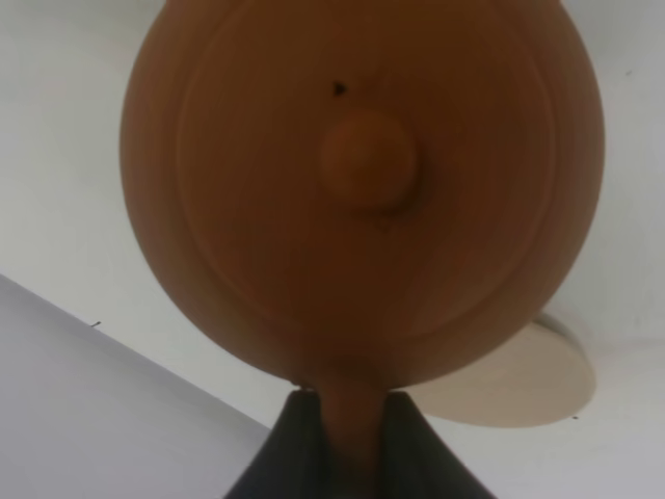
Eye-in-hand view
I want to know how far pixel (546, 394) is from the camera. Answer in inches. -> 12.2 in
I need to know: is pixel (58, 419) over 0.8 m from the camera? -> nope
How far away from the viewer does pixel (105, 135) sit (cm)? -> 22.7 cm
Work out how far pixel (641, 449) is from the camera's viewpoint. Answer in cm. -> 36.4 cm
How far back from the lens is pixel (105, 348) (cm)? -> 34.7 cm
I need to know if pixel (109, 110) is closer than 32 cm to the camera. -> yep
